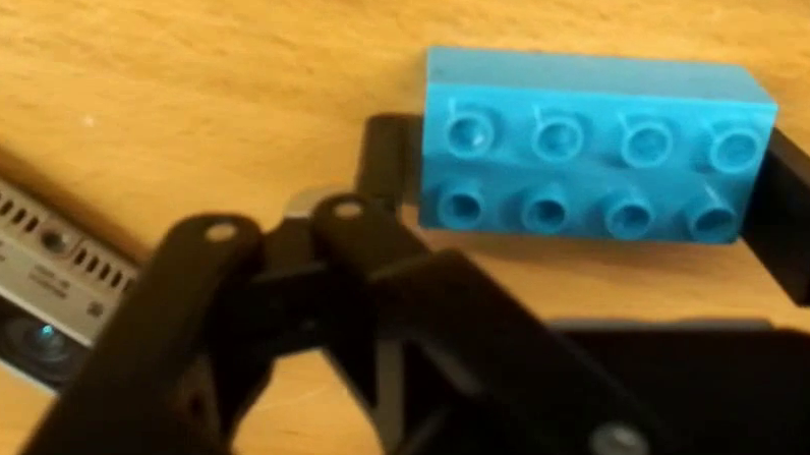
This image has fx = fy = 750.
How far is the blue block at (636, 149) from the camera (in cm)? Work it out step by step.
Real size: about 6.5 cm
Opposite edges: (423, 137), (764, 157)
Size in pixels = sqrt((764 - 423)^2 + (157 - 137)^2) = 342 px
Distance from the camera = focal length * real size / size in pixels = 750 * 6.5 / 342 = 14.3 cm
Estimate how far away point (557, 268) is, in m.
0.19
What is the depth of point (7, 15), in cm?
15.8
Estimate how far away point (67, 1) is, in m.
0.16
